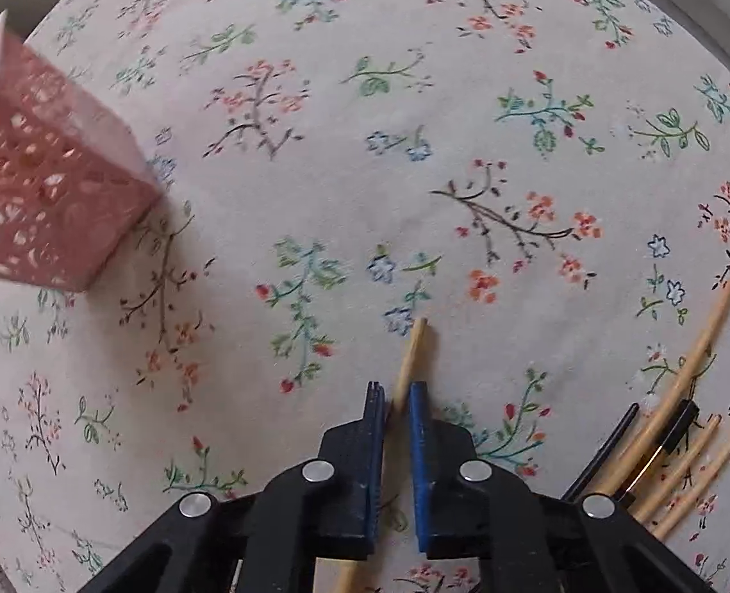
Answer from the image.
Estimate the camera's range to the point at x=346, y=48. 0.125 m
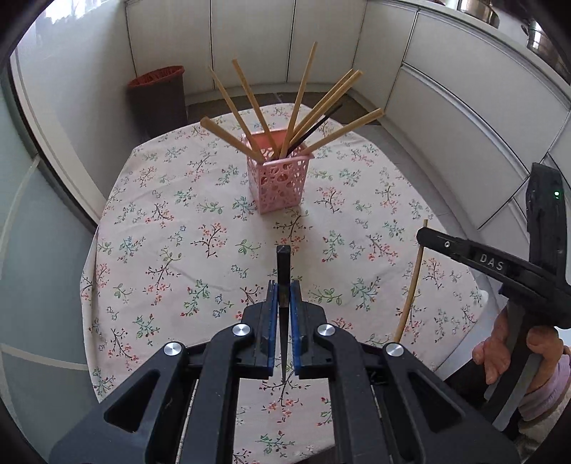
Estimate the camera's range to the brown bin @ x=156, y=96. 0.635 m
